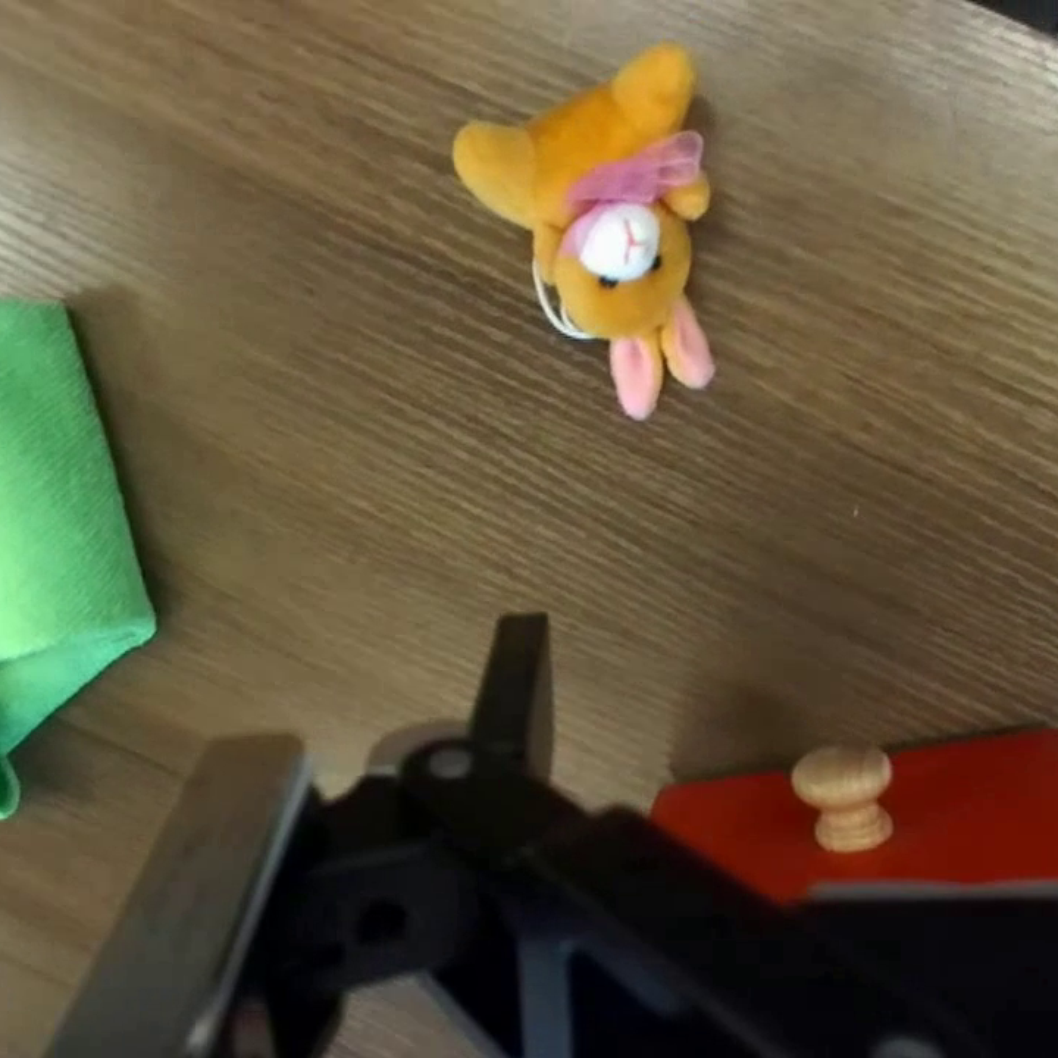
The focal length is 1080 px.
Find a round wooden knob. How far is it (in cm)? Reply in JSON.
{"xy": [838, 781], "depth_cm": 26.5}
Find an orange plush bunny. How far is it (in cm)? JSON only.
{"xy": [584, 174], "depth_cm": 26.0}
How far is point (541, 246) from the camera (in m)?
0.269
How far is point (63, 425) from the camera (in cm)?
30.9
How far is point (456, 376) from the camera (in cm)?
30.3
